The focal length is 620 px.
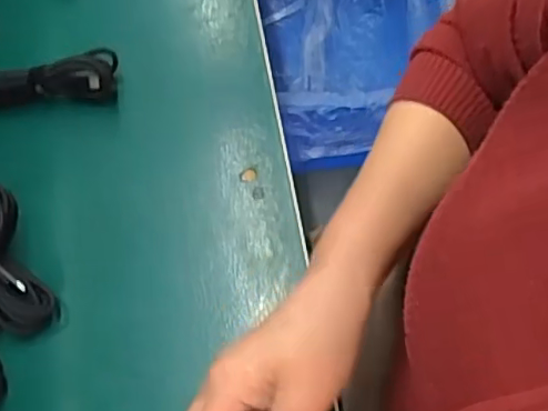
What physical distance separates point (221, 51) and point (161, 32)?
0.05 m

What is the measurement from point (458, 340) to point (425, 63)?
0.21 meters

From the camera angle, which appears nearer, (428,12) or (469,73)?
(469,73)

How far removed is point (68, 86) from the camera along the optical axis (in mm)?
467

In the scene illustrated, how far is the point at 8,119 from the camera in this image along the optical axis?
1.579 ft

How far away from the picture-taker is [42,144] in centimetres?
47.1

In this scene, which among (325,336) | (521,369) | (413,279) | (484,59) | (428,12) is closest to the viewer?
(521,369)

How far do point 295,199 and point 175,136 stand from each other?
0.11m

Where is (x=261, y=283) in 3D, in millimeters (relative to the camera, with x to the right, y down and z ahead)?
(-9, 53, 406)

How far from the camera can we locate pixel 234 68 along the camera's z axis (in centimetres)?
49.6

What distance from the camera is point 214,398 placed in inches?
11.63

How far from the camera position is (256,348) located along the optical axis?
0.30m

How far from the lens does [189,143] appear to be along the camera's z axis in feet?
1.52

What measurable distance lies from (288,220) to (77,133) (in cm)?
18.2

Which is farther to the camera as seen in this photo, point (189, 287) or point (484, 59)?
point (189, 287)

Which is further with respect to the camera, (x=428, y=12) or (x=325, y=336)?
(x=428, y=12)

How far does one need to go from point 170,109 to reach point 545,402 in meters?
0.35

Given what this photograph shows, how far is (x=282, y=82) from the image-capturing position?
1.42 metres

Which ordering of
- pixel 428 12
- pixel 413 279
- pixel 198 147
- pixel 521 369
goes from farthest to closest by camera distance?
pixel 428 12
pixel 198 147
pixel 413 279
pixel 521 369

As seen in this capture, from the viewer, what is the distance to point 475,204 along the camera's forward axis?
257 millimetres

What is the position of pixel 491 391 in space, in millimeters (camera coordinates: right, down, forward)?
(81, 70, 230)

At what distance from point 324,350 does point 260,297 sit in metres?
0.11

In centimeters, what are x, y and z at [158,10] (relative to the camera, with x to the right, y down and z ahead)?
(-9.6, -15.6, 52.0)
